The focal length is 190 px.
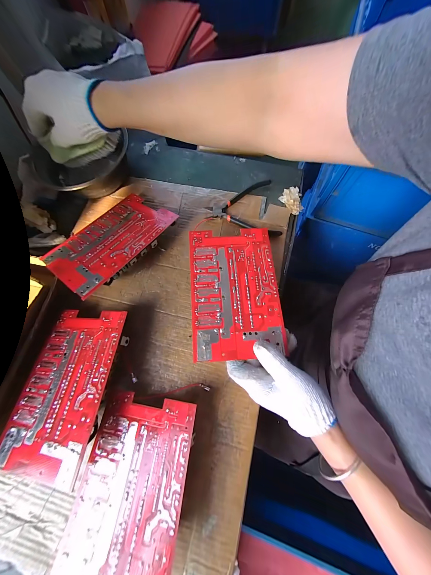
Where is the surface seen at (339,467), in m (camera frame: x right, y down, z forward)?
(0.140, 0.203, 0.214)

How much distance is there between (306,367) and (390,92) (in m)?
0.408

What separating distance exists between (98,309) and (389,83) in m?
0.418

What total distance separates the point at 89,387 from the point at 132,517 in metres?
0.146

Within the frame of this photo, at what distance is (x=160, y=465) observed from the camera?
22.1 centimetres

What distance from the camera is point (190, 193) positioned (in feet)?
1.272

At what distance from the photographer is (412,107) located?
0.439ft

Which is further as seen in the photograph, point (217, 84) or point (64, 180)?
point (64, 180)

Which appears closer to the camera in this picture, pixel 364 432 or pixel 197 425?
pixel 364 432

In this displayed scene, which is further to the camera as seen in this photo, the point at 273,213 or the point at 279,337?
the point at 273,213

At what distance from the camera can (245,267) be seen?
0.958 feet

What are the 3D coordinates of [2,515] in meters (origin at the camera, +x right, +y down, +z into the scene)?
(-0.272, 0.292, 0.242)

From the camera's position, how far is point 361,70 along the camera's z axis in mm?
142

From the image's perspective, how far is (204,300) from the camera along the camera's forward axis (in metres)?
0.275

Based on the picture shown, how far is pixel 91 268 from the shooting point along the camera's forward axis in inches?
11.31

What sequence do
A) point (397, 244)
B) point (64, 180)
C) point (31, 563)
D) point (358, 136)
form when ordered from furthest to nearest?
1. point (64, 180)
2. point (31, 563)
3. point (397, 244)
4. point (358, 136)

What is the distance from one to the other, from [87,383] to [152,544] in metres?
0.180

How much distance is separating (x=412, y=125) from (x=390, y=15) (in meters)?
0.619

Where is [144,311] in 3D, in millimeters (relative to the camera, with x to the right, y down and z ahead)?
(-120, 40, 323)

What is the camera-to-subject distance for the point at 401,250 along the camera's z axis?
184 millimetres

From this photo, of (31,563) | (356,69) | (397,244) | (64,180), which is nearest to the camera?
(356,69)

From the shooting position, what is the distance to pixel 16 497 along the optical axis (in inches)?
9.78

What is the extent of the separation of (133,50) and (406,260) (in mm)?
1010
